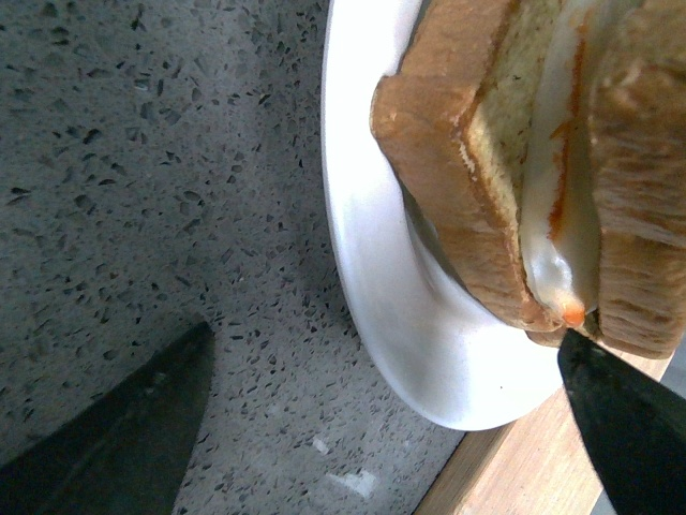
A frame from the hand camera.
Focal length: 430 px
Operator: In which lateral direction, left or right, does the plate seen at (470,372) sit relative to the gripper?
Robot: Right.
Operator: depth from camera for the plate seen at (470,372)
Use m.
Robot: About 0.131 meters.
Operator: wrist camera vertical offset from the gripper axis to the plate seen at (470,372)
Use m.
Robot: 0.027 meters down.
